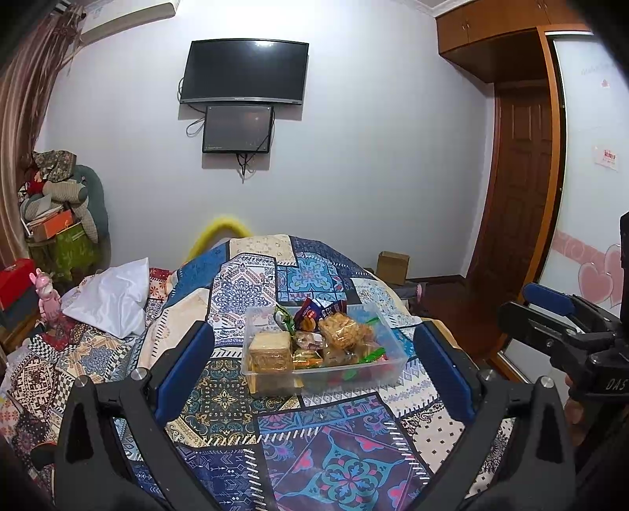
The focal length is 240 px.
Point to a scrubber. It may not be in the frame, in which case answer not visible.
not visible

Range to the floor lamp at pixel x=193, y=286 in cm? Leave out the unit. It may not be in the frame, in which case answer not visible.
not visible

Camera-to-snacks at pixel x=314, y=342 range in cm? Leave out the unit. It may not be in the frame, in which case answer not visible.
36

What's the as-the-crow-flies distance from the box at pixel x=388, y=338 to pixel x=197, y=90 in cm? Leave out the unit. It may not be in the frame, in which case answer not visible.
146

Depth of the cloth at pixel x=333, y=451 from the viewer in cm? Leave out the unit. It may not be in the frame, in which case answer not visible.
24

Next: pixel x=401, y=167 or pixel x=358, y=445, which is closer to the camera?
pixel x=358, y=445

